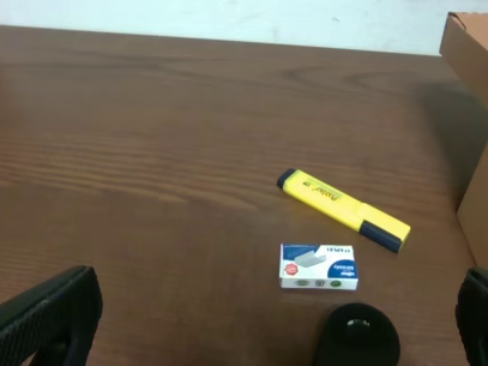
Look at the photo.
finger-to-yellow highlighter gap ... 22 centimeters
